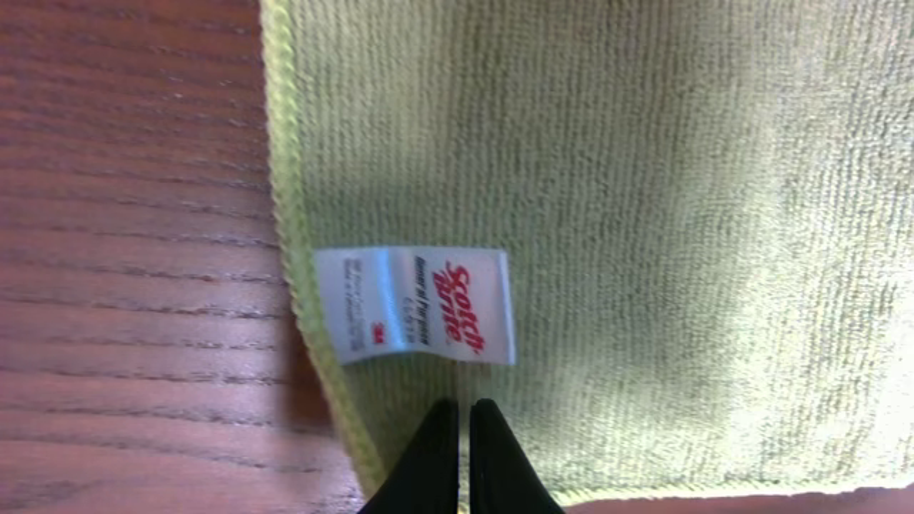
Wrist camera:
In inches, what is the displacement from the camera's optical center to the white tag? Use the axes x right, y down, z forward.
-0.3, 0.3, 3.6
